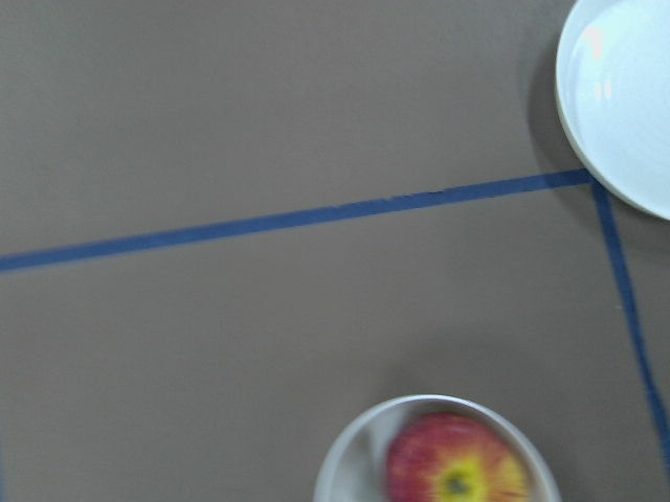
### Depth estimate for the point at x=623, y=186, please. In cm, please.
about 29.8 cm

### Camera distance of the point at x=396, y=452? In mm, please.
about 272 mm

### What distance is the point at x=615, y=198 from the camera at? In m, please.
about 0.309 m

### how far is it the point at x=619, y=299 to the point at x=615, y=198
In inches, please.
about 2.5 in

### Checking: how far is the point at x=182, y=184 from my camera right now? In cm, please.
about 31.2 cm

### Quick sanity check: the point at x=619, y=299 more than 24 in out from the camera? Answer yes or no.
no

